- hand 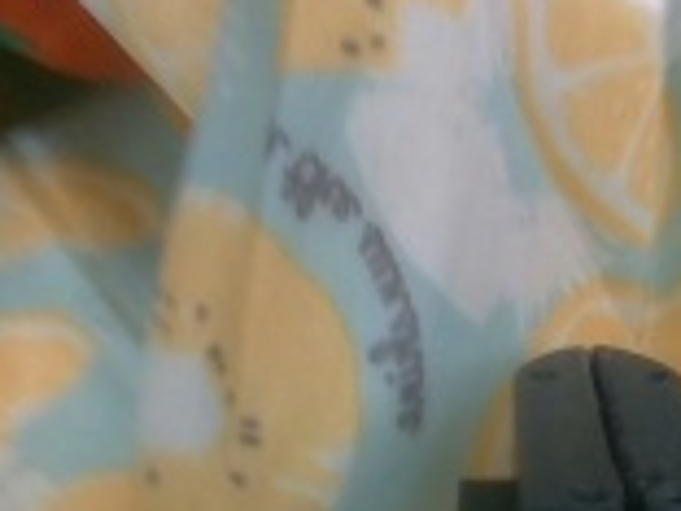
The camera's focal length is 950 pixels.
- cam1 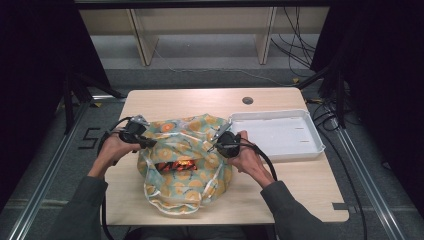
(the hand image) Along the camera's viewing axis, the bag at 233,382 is 13 centimetres out.
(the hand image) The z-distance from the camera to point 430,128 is 12 centimetres.
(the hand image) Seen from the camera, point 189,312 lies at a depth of 13 centimetres.
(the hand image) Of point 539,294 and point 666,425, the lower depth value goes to point 666,425.
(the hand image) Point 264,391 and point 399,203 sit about 3 centimetres from each other.
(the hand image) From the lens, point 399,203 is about 12 centimetres away.
